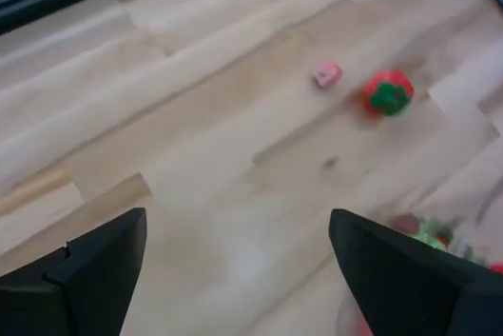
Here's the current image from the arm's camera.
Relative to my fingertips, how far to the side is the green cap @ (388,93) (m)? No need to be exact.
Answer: right 0.16
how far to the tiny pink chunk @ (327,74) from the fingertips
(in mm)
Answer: 258
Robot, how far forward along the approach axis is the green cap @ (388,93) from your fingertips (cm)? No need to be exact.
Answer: 21
